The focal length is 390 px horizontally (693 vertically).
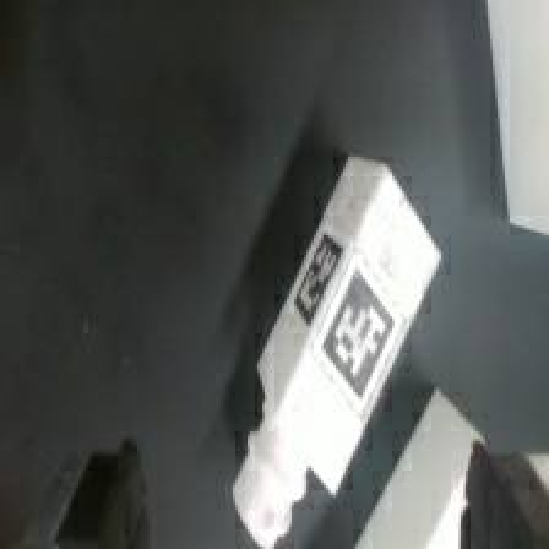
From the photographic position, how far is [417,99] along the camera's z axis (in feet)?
0.532

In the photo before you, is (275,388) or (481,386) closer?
(275,388)

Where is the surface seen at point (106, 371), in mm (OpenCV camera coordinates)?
(-64, 21, 146)

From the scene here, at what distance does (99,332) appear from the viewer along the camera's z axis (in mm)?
144

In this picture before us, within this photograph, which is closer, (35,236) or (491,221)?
(35,236)

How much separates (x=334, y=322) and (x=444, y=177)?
0.072m

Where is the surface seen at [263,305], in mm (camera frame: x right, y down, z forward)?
(-6, 8, 157)

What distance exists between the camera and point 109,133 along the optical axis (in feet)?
0.449

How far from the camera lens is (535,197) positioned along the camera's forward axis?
168 mm

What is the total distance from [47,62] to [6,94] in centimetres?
1.5

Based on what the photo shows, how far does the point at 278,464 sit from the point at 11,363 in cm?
9.7

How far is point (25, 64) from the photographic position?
0.129 m

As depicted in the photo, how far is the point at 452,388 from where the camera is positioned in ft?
0.600

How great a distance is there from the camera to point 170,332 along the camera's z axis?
150mm

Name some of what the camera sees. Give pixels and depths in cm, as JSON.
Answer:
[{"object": "white leg", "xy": [359, 314], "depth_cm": 13.4}]

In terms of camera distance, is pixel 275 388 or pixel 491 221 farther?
pixel 491 221

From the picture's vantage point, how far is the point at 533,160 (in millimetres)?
165

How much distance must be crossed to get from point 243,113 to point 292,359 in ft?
0.182
